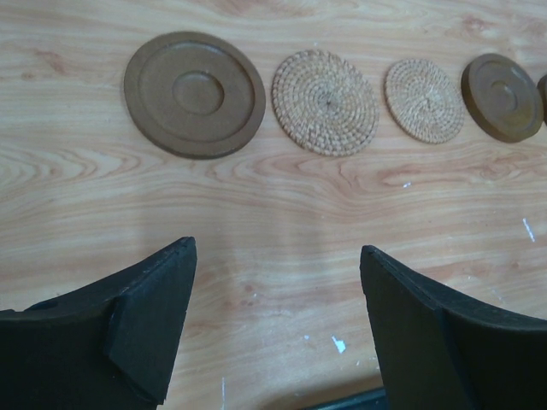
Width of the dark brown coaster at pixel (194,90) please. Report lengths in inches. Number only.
4.3

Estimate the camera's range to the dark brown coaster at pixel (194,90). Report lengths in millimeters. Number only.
267

